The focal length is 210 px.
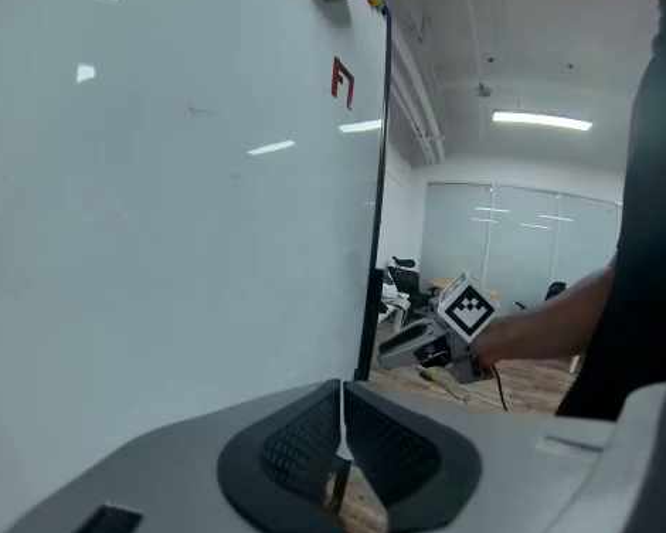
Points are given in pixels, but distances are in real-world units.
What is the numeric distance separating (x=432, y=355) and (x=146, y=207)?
368 mm

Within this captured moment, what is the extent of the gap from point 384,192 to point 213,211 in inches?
109.38

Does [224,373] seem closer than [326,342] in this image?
Yes

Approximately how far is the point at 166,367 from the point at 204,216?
10.1cm

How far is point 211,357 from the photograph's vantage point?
0.14 metres

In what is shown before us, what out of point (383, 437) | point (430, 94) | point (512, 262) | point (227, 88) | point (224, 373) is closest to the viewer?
point (383, 437)

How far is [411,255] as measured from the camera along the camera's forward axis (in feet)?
11.39

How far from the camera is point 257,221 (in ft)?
0.53

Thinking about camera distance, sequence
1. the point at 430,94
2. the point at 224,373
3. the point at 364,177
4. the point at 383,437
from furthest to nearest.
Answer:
1. the point at 430,94
2. the point at 364,177
3. the point at 224,373
4. the point at 383,437

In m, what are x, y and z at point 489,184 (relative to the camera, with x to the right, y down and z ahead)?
(2.438, -1.303, 2.813)

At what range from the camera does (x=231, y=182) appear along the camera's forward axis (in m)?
0.14

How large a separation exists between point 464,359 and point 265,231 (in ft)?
1.02

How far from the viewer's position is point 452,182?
3098mm

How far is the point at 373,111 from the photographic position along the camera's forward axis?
0.30 meters

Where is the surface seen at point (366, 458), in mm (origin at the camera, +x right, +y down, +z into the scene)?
(15, 85, 74)

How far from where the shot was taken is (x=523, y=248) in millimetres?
2616

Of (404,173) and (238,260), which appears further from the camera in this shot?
(404,173)

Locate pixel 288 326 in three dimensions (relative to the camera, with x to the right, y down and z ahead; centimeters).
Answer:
(-4.5, 6.0, 20.7)

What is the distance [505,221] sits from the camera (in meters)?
2.75

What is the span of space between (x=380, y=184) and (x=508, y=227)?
3.54m

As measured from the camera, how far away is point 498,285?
2.85m

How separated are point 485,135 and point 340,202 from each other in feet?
13.17

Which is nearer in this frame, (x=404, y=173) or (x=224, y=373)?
(x=224, y=373)
